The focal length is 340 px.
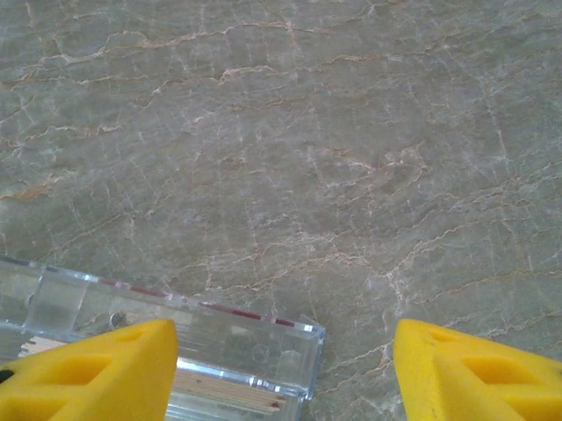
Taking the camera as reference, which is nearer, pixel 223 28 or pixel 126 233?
pixel 126 233

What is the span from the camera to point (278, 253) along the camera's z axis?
0.220 metres

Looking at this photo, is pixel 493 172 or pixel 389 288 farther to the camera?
pixel 493 172

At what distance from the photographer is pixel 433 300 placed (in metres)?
0.216

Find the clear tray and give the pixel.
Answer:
[255,352]

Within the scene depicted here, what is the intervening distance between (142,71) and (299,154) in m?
0.132

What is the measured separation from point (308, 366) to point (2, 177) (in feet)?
0.769

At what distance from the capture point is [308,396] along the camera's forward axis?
0.199 meters

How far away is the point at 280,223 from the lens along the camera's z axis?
22.5cm

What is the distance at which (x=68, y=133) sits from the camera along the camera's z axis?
0.776 feet

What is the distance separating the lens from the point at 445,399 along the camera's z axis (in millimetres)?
66

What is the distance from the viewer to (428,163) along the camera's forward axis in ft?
0.785

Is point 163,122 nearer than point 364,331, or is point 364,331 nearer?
point 364,331

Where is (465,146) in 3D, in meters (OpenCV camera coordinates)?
(0.130, -0.044, 0.244)

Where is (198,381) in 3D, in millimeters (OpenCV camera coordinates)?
(-50, 100, 197)

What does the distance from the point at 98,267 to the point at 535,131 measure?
316 millimetres

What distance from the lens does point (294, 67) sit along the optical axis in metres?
0.255

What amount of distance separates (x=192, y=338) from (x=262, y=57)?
202 millimetres
